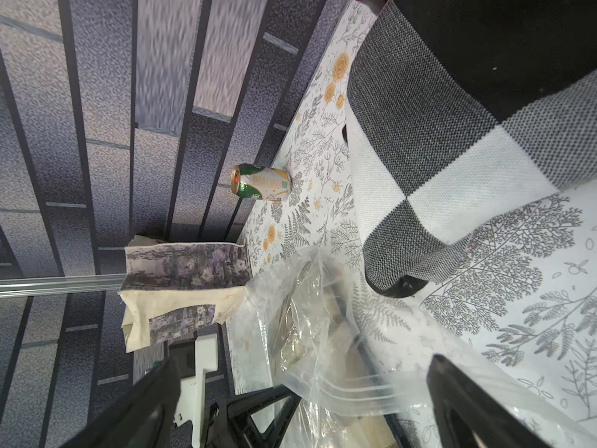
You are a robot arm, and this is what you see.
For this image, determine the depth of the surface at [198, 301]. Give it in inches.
approximately 26.7 inches
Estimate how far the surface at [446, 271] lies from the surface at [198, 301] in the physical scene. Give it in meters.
approximately 0.614 meters
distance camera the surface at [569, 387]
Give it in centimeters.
approximately 19.0 centimeters
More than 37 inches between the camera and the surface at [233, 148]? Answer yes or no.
no
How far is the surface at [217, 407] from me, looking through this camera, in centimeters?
approximately 24.7 centimeters
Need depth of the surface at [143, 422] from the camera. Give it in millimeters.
approximately 78 millimeters
